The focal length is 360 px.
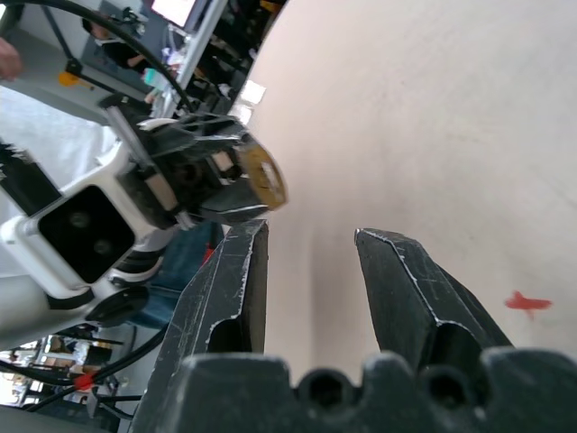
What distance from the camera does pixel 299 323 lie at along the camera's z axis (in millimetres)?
244

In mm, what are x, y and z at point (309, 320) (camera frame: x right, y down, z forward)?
(17, 68, 237)

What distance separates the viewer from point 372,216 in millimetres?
224

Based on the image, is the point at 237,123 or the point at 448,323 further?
the point at 237,123

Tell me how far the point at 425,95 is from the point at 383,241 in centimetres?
17.5

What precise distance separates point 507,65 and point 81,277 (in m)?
0.234

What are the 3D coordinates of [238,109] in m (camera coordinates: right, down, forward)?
(-0.074, -0.175, 0.578)

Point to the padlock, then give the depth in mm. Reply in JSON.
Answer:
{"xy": [262, 176], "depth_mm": 143}

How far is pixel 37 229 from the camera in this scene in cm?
14.7

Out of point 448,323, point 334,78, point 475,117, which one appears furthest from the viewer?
point 334,78

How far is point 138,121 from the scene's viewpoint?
17.2 centimetres

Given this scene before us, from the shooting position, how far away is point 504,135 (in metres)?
0.170

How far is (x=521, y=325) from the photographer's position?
136 millimetres

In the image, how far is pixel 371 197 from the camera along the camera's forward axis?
0.232 m

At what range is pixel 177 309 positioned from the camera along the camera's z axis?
2.66 inches

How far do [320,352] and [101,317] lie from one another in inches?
8.96

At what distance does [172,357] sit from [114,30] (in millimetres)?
217

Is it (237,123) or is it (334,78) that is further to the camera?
(334,78)
